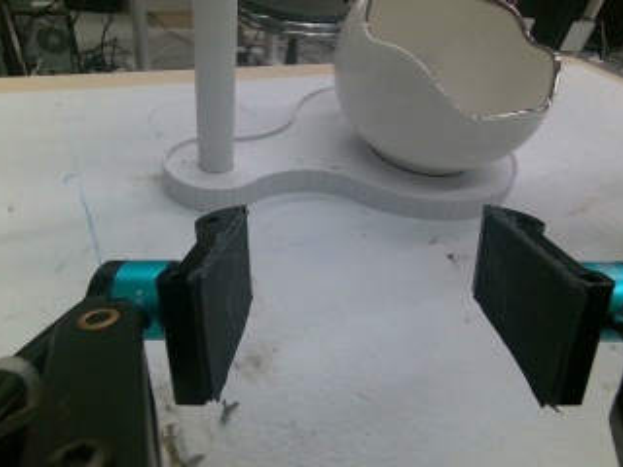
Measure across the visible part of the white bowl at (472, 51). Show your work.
True size: about 13.1 cm
Edge pixels: (335, 87), (555, 87)
Size in pixels = 555 - 335 = 220 px
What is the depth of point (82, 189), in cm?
23.2
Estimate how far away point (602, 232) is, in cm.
28.4
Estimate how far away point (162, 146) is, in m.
0.275
